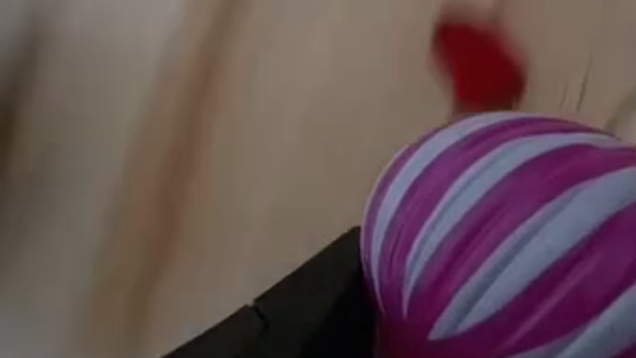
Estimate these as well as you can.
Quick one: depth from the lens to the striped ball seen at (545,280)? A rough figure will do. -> 61 millimetres
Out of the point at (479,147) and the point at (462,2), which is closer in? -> the point at (479,147)
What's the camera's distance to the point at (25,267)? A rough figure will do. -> 207 millimetres
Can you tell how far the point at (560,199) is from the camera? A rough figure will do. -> 63 millimetres
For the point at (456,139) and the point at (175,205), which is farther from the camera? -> the point at (175,205)
